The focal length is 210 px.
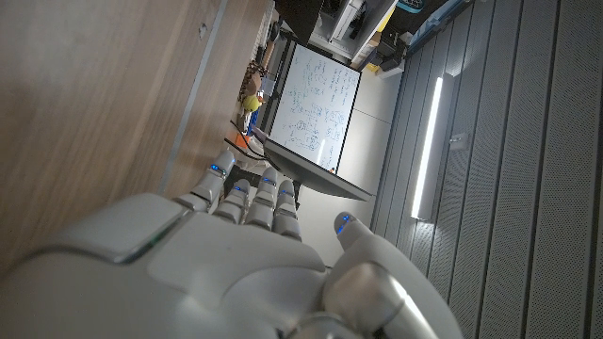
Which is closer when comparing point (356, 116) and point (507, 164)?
point (507, 164)

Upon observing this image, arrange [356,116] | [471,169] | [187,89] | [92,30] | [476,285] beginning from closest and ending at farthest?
[92,30], [187,89], [476,285], [471,169], [356,116]

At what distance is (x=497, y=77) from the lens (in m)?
1.47

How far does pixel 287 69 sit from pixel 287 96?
10.49 inches

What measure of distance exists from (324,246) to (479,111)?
176.5 cm

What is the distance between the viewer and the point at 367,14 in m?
2.19

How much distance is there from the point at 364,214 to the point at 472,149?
3.994ft

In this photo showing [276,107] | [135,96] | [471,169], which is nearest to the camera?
[135,96]

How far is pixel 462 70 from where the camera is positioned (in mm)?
1806

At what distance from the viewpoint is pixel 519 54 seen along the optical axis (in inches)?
54.02

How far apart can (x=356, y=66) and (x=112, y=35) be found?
2.76m

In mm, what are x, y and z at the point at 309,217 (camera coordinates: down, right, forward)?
(449, 135, 2330)

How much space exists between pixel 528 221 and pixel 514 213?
0.245 ft

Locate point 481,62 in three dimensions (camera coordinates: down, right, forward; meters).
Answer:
(-0.811, 1.445, 1.635)

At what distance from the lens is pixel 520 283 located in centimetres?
105.8

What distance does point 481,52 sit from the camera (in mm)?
1661

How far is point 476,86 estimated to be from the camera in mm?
1628

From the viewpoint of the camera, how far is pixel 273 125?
6.792 feet

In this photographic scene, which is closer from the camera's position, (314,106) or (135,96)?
(135,96)

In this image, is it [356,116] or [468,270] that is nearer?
[468,270]

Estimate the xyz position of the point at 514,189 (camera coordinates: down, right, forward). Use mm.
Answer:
(80, 1247, 1198)

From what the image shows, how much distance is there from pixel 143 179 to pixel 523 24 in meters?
2.25

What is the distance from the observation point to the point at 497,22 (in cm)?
159.7
